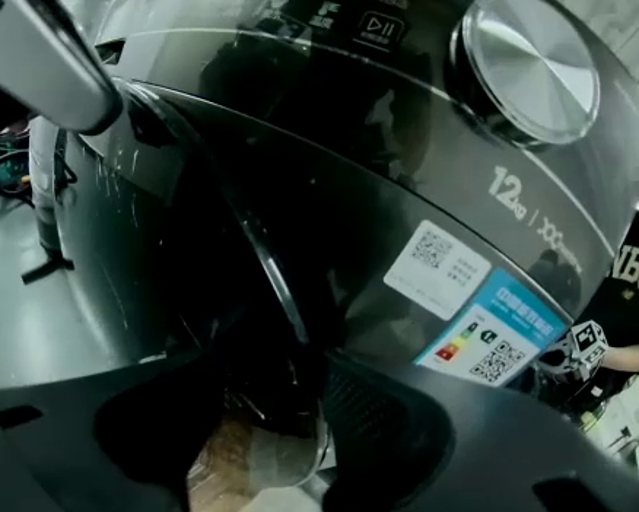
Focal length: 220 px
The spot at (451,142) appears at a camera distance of 2.8 inches.
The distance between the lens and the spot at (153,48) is 3.3 inches.
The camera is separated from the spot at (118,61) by 3.7 inches.
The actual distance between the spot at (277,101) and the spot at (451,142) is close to 2.8 inches.
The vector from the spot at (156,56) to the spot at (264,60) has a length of 3.6 inches.
